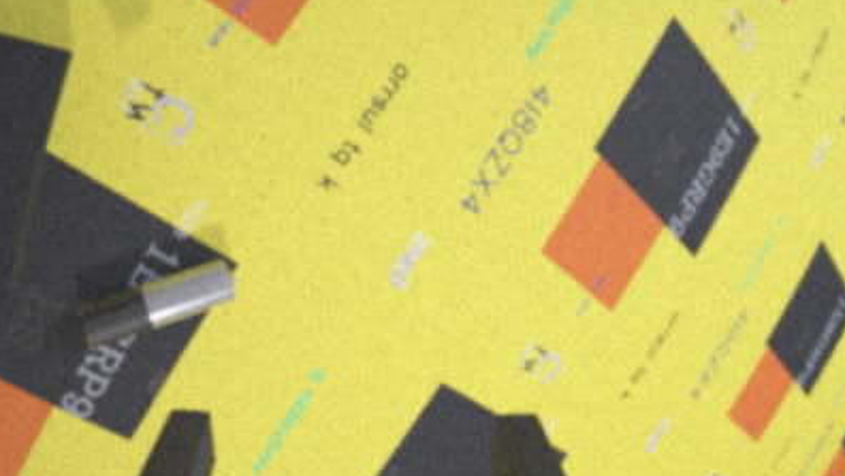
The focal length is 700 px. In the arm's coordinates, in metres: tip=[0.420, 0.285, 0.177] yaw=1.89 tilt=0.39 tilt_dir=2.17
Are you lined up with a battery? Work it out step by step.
Battery: at (158, 304)
Going straight down, the gripper lands at: (252, 301)
Offset right in the picture ~ -0.034 m
Offset up in the picture ~ 0.008 m
Picture right, in the arm's axes = (cos(yaw), sin(yaw)) = (cos(1.89), sin(1.89)) = (-0.314, 0.949)
Picture up, in the arm's axes = (-sin(yaw), cos(yaw)) = (-0.949, -0.314)
Move = offset right * picture right + offset up * picture up = -0.034 * (-0.314, 0.949) + 0.008 * (-0.949, -0.314) = (0.003, -0.035) m
New position = tip + move = (0.420, 0.285) + (0.003, -0.035) = (0.423, 0.250) m
Length of the move = sqrt(0.003**2 + (-0.035)**2) = 0.035 m
Lined up (within 0.02 m)? 0.035 >= 0.02, so no
